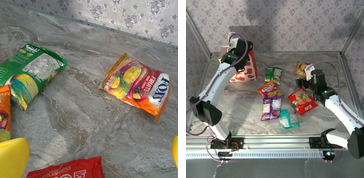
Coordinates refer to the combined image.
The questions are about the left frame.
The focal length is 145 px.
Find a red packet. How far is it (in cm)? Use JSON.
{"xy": [69, 171], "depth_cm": 20.3}
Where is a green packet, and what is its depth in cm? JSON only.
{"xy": [29, 72], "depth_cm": 30.7}
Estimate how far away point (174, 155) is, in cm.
9.2
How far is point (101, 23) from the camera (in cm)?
49.5
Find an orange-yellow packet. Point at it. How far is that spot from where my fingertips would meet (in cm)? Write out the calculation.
Where the fingertips would meet: pixel (101, 144), depth ≈ 9.3 cm
Orange-yellow packet: pixel (136, 85), depth ≈ 32.7 cm
Forward = object depth − fingertip depth = 32.7 − 9.3 = 23.4 cm
Right of the fingertips ≈ 8.2 cm
Down from the fingertips ≈ -4.4 cm
Distance = √(forward² + right² + down²) = √(23.4² + 8.2² + (-4.4)²) = 25.2 cm
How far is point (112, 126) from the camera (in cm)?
30.4
